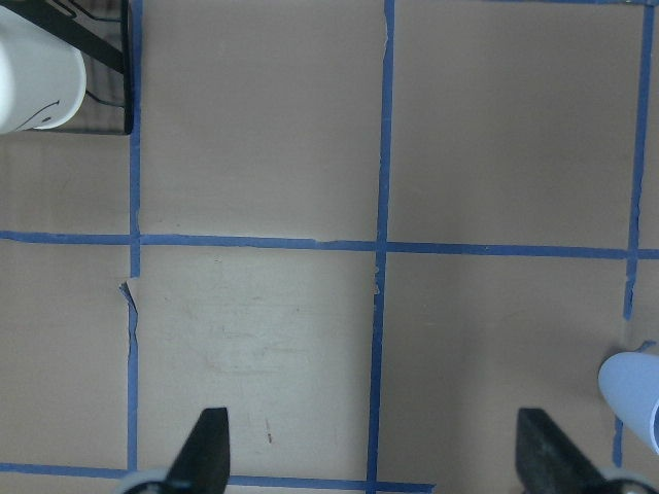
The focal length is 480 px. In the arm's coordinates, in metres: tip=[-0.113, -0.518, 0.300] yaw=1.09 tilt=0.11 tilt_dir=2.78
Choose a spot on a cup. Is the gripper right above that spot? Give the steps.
Cup: at (42, 69)
Where the gripper would land: (352, 305)
Gap right in the image ≈ -0.219 m
Gap up in the image ≈ 0.188 m
Image right, in the arm's axes = (cos(yaw), sin(yaw)) = (cos(1.09), sin(1.09)) = (0.462, 0.887)
Image up, in the arm's axes = (-sin(yaw), cos(yaw)) = (-0.887, 0.462)
Move = gap right · image right + gap up · image up = -0.219 · (0.462, 0.887) + 0.188 · (-0.887, 0.462) = (-0.268, -0.107) m
New position = tip + move = (-0.113, -0.518) + (-0.268, -0.107) = (-0.381, -0.625) m
Length of the move = √((-0.268)² + (-0.107)²) = 0.289 m
Lined up (within 0.02 m)? 0.289 ≥ 0.02, so no
